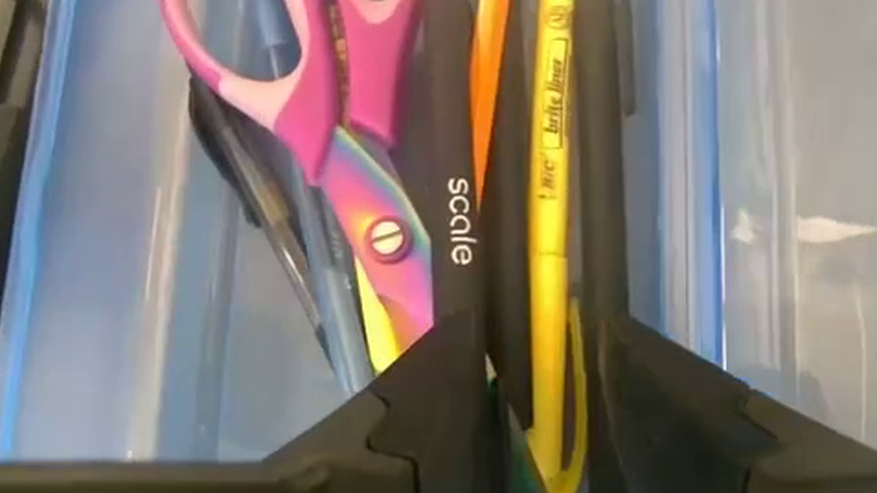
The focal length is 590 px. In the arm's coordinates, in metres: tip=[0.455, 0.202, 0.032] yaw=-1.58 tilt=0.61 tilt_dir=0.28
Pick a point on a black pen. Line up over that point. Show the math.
Black pen: pixel (510, 197)
Going straight down, the gripper lands at: (546, 356)
Error right in the picture ≈ -0.007 m
Error up in the picture ≈ 0.034 m
Picture right, in the arm's axes = (cos(yaw), sin(yaw)) = (cos(-1.58), sin(-1.58)) = (-0.009, -1.000)
Picture up, in the arm's axes = (-sin(yaw), cos(yaw)) = (1.000, -0.009)
Move = error right × picture right + error up × picture up = -0.007 × (-0.009, -1.000) + 0.034 × (1.000, -0.009) = (0.034, 0.007) m
Target = tip + move = (0.455, 0.202) + (0.034, 0.007) = (0.489, 0.209) m
Distance to move = √(0.034² + 0.007²) = 0.035 m
Lined up before moving (within 0.02 m)? 0.035 ≥ 0.02, so no
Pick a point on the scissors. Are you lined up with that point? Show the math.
Scissors: pixel (322, 89)
Going straight down, the gripper lands at: (546, 356)
Error right in the picture ≈ -0.049 m
Error up in the picture ≈ 0.060 m
Picture right, in the arm's axes = (cos(yaw), sin(yaw)) = (cos(-1.58), sin(-1.58)) = (-0.009, -1.000)
Picture up, in the arm's axes = (-sin(yaw), cos(yaw)) = (1.000, -0.009)
Move = error right × picture right + error up × picture up = -0.049 × (-0.009, -1.000) + 0.060 × (1.000, -0.009) = (0.060, 0.048) m
Target = tip + move = (0.455, 0.202) + (0.060, 0.048) = (0.515, 0.250) m
Distance to move = √(0.060² + 0.048²) = 0.077 m
Lined up (within 0.02 m)? 0.077 ≥ 0.02, so no
